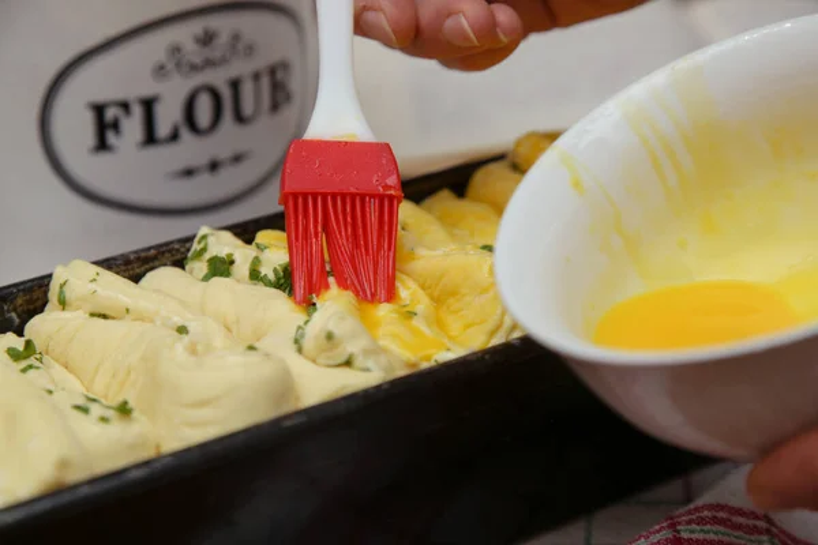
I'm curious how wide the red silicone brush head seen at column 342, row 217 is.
The red silicone brush head seen at column 342, row 217: about 1.4 inches.

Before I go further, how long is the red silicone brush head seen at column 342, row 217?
around 2.0 inches

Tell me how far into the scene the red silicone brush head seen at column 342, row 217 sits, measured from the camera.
18.3 inches.

